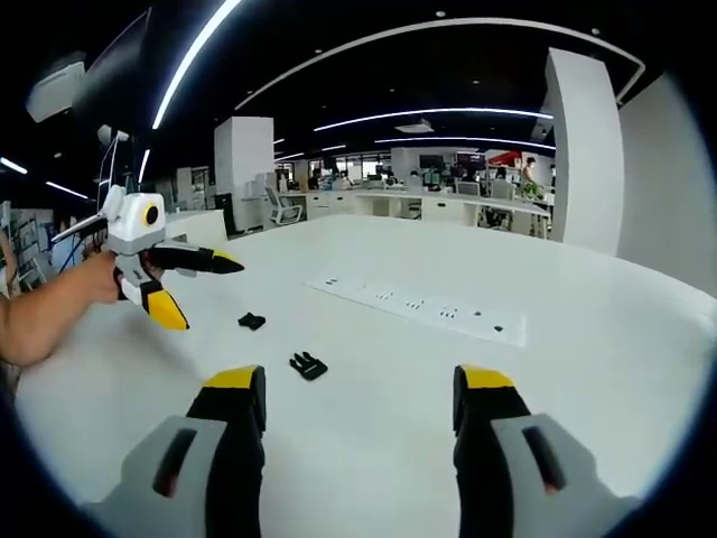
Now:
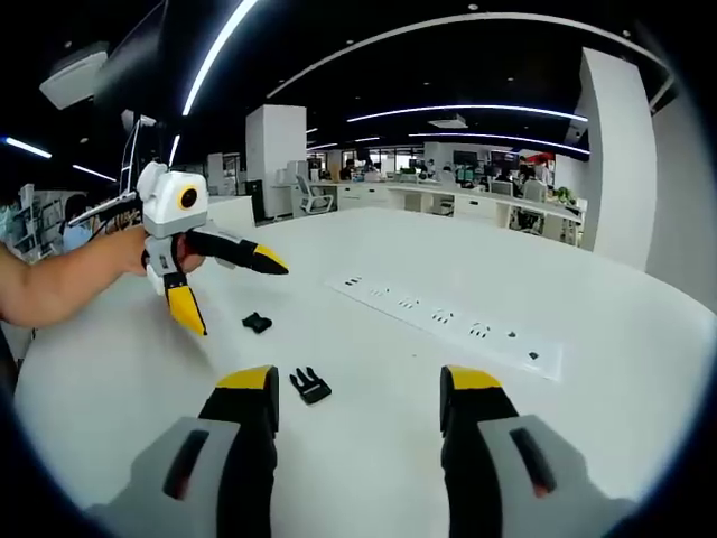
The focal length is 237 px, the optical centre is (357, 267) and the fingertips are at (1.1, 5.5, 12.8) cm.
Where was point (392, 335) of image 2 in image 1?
[373, 321]
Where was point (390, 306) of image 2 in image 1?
[368, 298]
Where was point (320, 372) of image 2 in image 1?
[316, 355]
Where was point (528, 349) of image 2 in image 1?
[493, 323]
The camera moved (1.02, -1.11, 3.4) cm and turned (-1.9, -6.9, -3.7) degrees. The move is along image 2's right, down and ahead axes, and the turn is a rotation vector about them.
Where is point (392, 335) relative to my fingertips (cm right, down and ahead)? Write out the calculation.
Same point in image 1: (373, 321)
Lens distortion: small
Without the rotation = (373, 321) rotated by (1.9, 6.9, 3.7) degrees = (398, 315)
Shift in y = 315 - 335 = -20 px
Pixels from centre = 315 - 267 = 48 px
Depth = (focal length * move down - pixels from centre * move ahead) / shift = (237 * (-1.11) - 48 * 3.4) / (-20) = (-263.07 - 163.2) / (-20) = -426.27 / (-20) = 21.3 cm
Right of the camera ~ 3.3 cm
Down from the camera ~ 6.4 cm
From the fingertips = (right, down, depth) - fingertips = (3.3, 6.4, 21.3) - (1.1, 5.5, 12.8) = (2.2, 0.9, 8.5) cm
If I closed now, would that point be between the fingertips? no
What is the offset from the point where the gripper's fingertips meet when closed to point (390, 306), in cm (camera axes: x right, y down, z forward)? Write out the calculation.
Same point in image 1: (368, 298)
Lens distortion: too large to triangulate
Estimated depth ~ 24.9 cm
Right of the camera ~ 3.6 cm
Down from the camera ~ 4.2 cm
From the fingertips = (right, down, depth) - fingertips = (3.6, 4.2, 24.9) - (1.1, 5.5, 12.8) = (2.5, -1.3, 12.1) cm
If I closed now, would that point be between the fingertips? no
